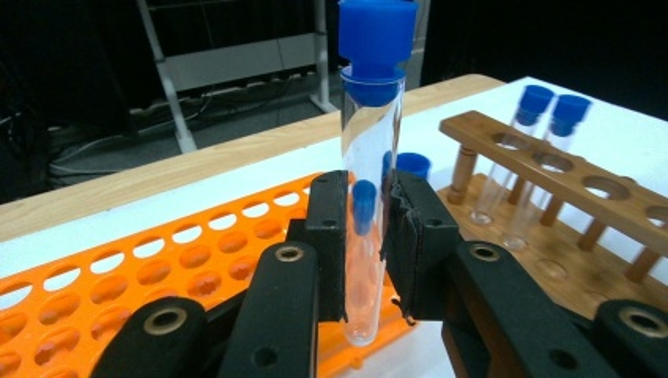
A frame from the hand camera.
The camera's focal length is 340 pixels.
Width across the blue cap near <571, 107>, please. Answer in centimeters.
1.4 centimeters wide.
